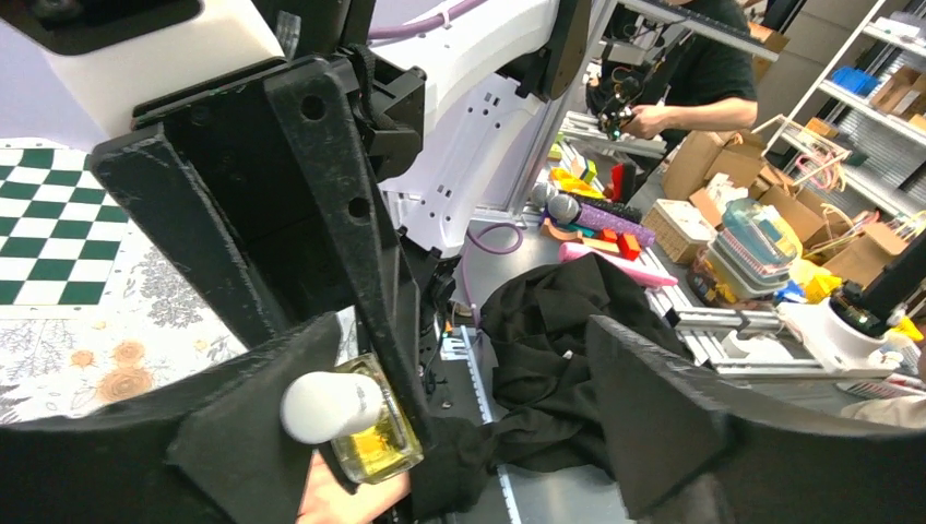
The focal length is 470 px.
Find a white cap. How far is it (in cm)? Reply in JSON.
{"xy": [332, 401], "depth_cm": 10.8}
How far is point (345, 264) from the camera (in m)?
0.149
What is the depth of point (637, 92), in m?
1.318
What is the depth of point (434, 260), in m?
0.510
